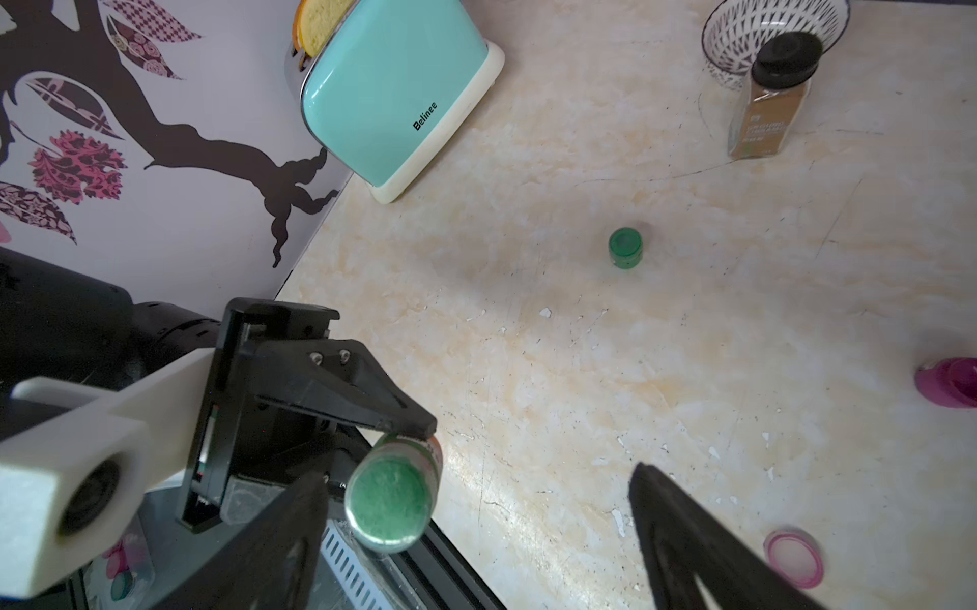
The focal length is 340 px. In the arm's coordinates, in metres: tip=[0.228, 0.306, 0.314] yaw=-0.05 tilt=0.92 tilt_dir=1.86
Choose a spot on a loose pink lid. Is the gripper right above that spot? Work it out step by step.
Loose pink lid: pixel (794, 557)
Spot straight below the gripper: (593, 455)
Error right in the picture ~ 0.143 m
Error up in the picture ~ -0.065 m
Picture right, in the arm's axes = (cos(yaw), sin(yaw)) = (cos(-0.05), sin(-0.05)) = (0.999, -0.050)
Picture up, in the arm's axes = (-sin(yaw), cos(yaw)) = (0.050, 0.999)
Move = error right * picture right + error up * picture up = 0.143 * (0.999, -0.050) + (-0.065) * (0.050, 0.999) = (0.140, -0.072) m
New position = tip + move = (0.228, 0.306) + (0.140, -0.072) = (0.368, 0.234) m
Length of the move = sqrt(0.140**2 + (-0.072)**2) = 0.157 m
Lined up (within 0.02 m)? 0.157 >= 0.02, so no
